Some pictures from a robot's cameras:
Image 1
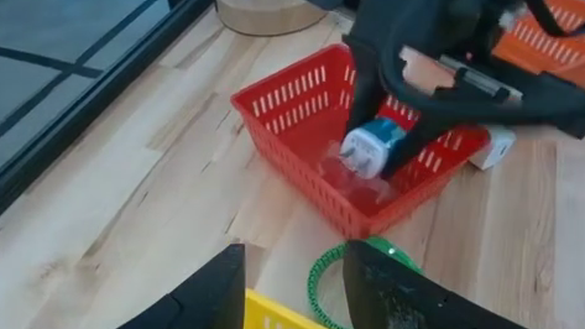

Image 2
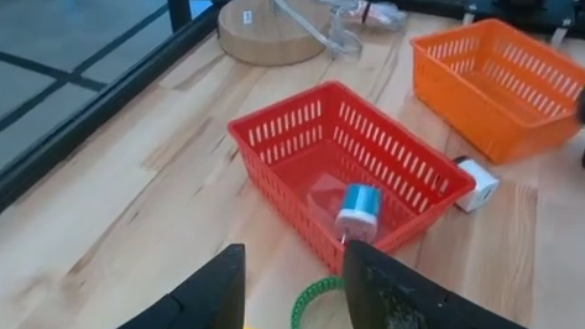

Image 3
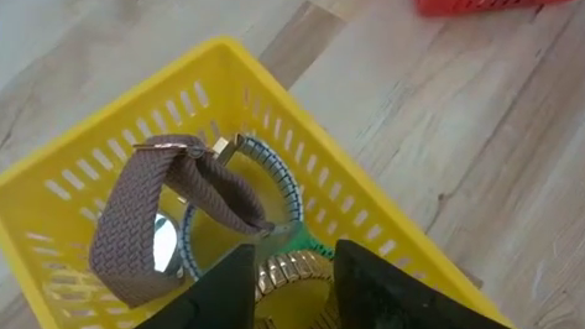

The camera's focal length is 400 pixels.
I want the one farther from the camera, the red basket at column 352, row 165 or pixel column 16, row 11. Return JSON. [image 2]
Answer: {"result": "pixel column 16, row 11"}
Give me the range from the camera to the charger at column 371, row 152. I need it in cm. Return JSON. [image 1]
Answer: {"result_cm": 25.9}
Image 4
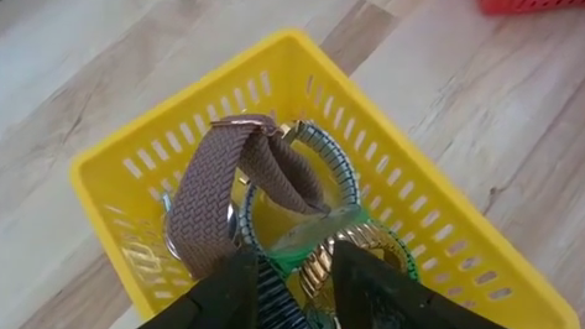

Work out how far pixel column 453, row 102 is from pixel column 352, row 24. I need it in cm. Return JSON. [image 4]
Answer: {"result_cm": 7.6}
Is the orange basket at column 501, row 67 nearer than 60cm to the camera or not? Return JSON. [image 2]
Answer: {"result": true}
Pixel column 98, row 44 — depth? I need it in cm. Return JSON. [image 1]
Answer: {"result_cm": 218.1}
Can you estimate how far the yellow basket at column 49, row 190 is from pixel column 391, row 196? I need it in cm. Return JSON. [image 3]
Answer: {"result_cm": 15.1}
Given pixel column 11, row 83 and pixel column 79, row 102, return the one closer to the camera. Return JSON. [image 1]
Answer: {"result": "pixel column 79, row 102"}
